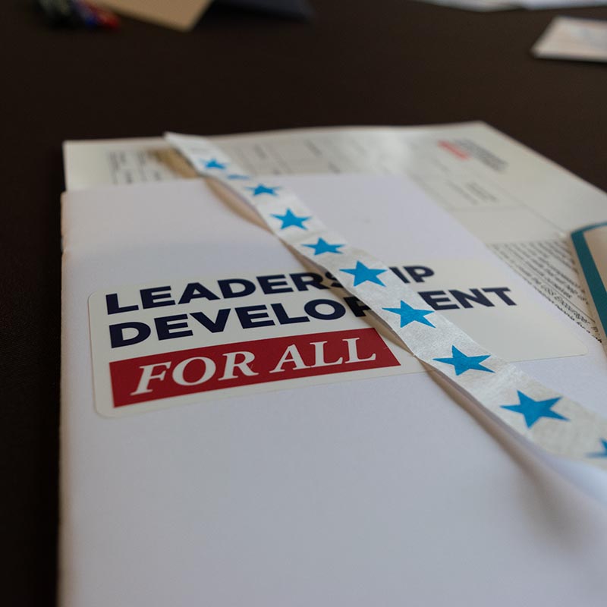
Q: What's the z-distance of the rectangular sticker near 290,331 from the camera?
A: 11.5 inches
